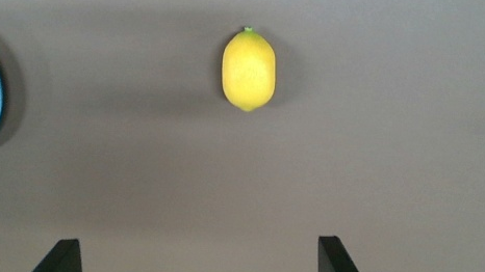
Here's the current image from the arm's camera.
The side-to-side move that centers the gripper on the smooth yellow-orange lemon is 3.6 cm to the right.
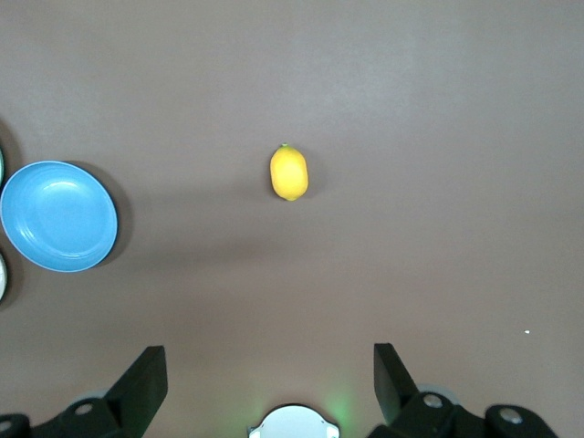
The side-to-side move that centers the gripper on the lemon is 0.6 cm to the right.
